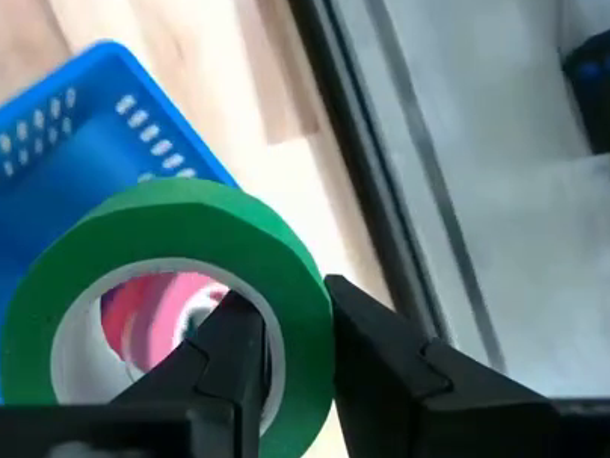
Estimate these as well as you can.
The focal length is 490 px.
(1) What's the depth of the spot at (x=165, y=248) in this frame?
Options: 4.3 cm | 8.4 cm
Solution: 8.4 cm
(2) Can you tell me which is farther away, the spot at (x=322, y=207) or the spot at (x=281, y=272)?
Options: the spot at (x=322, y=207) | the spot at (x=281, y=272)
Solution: the spot at (x=322, y=207)
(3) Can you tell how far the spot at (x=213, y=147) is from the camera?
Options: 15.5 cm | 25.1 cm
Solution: 25.1 cm
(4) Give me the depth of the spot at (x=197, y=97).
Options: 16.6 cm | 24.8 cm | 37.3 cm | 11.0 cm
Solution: 24.8 cm
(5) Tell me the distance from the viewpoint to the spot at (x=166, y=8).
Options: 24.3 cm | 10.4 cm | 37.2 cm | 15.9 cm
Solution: 24.3 cm
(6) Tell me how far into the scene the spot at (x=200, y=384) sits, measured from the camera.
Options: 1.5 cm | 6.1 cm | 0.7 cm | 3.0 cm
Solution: 6.1 cm
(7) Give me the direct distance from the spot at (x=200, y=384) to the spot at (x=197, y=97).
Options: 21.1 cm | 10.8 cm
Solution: 21.1 cm
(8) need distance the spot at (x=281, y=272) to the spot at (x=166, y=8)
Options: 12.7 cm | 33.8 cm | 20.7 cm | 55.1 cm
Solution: 20.7 cm
